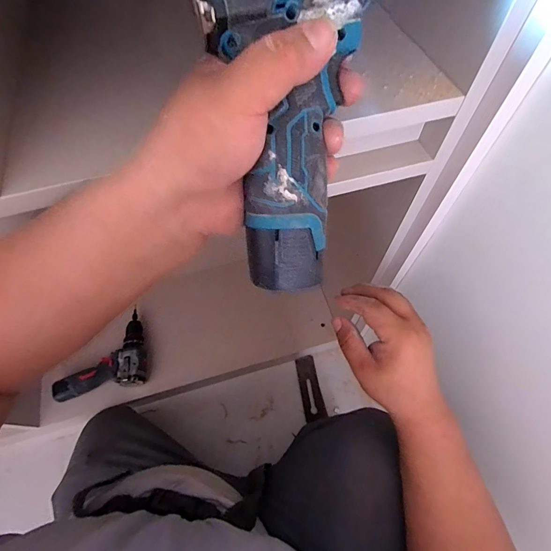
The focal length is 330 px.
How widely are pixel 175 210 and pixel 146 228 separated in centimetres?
2.0

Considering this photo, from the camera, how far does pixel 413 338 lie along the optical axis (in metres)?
0.308

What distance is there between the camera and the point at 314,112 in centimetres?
19.0

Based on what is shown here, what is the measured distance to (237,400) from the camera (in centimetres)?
85.2

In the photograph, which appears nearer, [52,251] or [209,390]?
[52,251]

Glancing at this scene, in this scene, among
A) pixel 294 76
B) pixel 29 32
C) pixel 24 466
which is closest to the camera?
pixel 294 76

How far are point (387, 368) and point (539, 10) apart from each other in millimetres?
293

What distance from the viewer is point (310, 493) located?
15.14 inches

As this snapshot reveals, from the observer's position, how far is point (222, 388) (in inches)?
34.20

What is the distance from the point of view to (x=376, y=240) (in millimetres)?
459

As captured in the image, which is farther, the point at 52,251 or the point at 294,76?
the point at 52,251

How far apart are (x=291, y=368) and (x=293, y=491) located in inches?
19.08

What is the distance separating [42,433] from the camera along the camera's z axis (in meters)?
0.797

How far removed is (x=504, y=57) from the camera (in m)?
0.252

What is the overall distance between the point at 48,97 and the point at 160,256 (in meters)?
0.242

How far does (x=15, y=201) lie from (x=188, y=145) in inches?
6.46

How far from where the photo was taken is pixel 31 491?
776 millimetres

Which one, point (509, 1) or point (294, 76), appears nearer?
point (294, 76)

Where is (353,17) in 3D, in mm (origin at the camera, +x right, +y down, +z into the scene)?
(43, -141, 179)

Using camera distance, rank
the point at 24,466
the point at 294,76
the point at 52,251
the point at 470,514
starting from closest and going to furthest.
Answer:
the point at 294,76
the point at 52,251
the point at 470,514
the point at 24,466

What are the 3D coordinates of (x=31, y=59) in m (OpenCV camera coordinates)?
(-0.237, -0.210, 0.318)

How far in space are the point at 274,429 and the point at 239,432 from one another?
0.287ft

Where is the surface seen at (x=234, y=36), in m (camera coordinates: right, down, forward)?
(-0.021, -0.126, 0.172)
